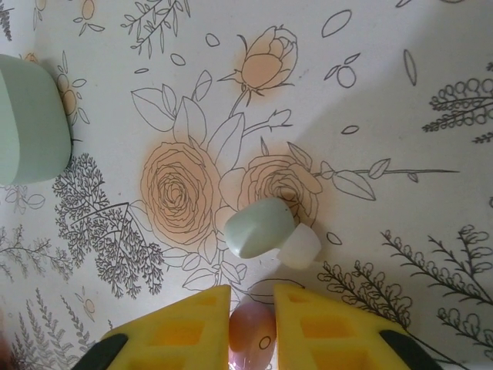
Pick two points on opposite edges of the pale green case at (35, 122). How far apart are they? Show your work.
Actual size ≈ 5.4 cm
Endpoints: (35, 64), (35, 182)
Size in the image = 182 - 64 = 118 px
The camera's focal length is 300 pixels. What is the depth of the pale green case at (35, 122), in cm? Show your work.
Depth = focal length * actual size / size in the image = 300 * 5.4 / 118 = 13.7 cm
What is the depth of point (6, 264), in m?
0.20
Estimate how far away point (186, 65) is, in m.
0.10
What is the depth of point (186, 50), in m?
0.10
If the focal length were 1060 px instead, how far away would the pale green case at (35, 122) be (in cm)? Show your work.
Depth = focal length * actual size / size in the image = 1060 * 5.4 / 118 = 48.5 cm
